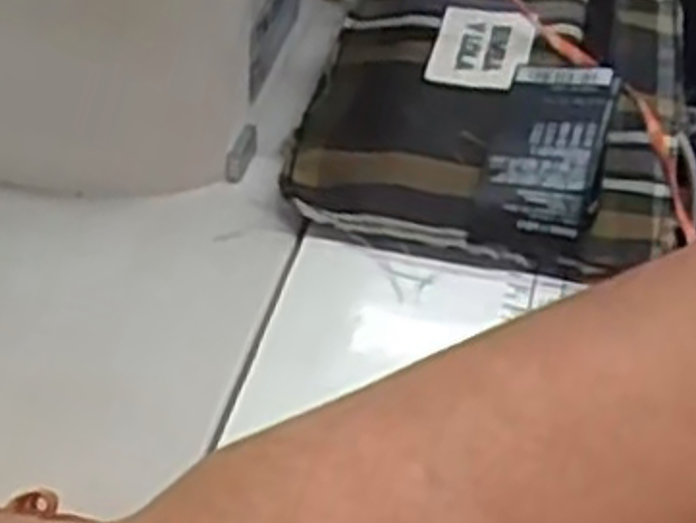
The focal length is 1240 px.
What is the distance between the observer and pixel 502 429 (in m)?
0.266

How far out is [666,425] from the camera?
0.269m

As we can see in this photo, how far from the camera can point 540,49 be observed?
446mm

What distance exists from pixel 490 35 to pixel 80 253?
0.168m

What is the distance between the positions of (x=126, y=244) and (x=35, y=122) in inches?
1.81

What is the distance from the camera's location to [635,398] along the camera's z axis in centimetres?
27.2

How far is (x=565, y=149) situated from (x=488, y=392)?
146mm

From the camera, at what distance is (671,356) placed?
0.279 metres

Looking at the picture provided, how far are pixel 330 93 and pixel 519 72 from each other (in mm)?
67

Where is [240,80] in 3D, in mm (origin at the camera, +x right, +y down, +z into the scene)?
(-34, -58, 406)

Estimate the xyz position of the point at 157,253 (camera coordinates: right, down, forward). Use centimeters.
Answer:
(-5.8, -0.2, 39.2)

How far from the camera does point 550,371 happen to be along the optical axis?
279 millimetres

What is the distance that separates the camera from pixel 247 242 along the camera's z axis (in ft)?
1.297

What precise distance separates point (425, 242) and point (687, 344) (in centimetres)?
12.2

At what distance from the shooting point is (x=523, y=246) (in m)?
0.384

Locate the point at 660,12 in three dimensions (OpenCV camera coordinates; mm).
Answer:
(132, -104, 513)

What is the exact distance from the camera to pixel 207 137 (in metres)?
0.406
